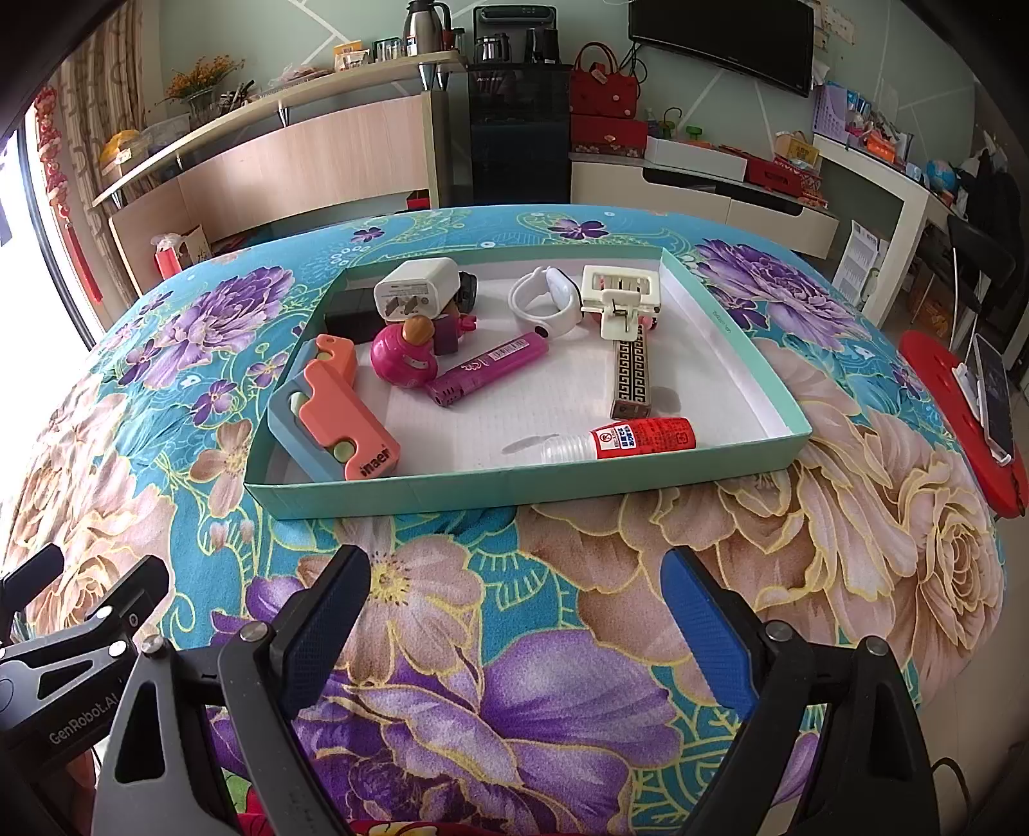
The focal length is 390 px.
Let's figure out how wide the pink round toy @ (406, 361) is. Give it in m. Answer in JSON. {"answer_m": 0.037}
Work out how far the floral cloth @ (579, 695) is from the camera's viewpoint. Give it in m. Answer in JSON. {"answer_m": 0.126}
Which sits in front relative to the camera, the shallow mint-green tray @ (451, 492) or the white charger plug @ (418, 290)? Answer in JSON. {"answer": "shallow mint-green tray"}
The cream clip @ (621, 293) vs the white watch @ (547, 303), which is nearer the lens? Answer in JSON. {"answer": "cream clip"}
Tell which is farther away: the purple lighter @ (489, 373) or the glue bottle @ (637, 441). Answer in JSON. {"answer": "purple lighter"}
